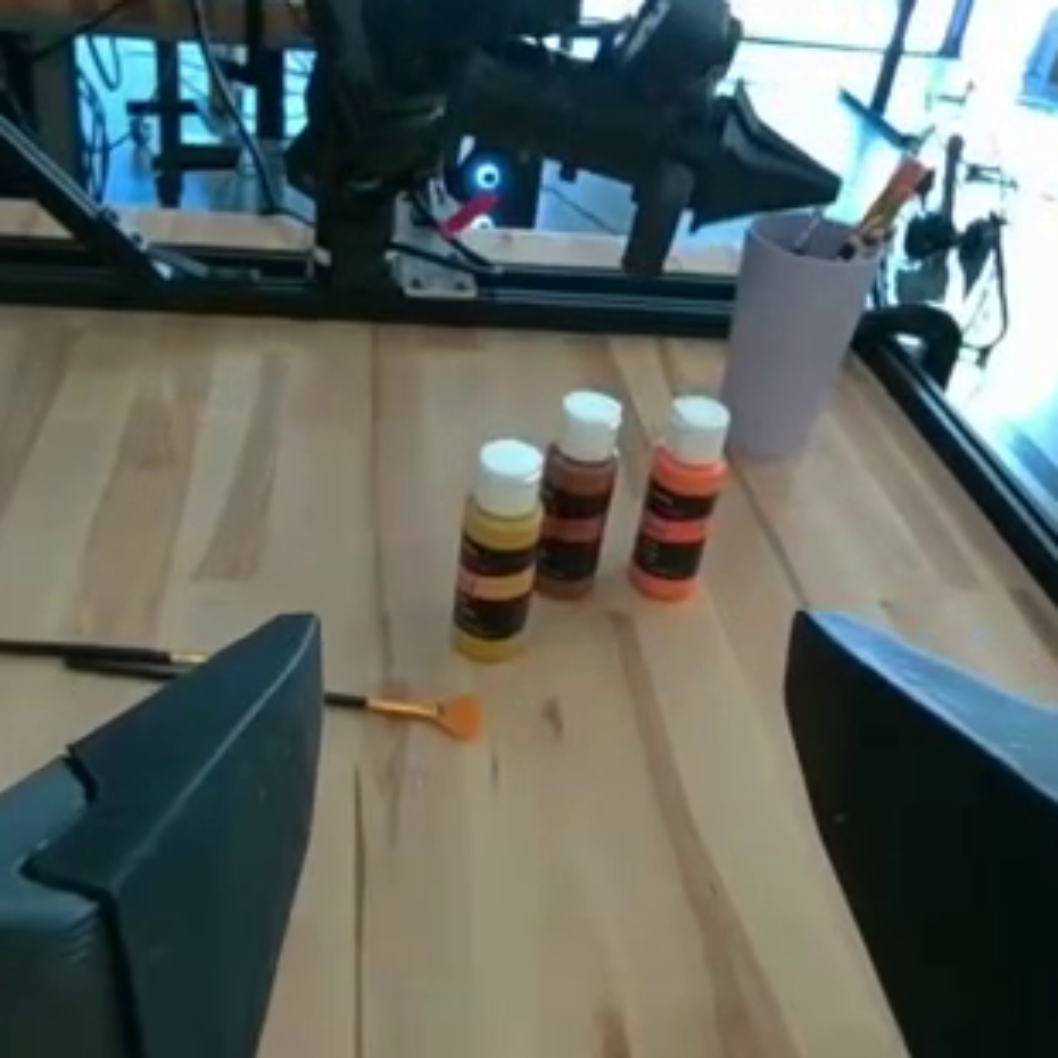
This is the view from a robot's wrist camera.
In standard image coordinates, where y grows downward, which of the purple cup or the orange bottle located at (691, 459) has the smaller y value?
the purple cup
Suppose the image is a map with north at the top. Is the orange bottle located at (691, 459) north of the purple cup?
no
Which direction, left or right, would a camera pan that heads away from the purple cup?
left
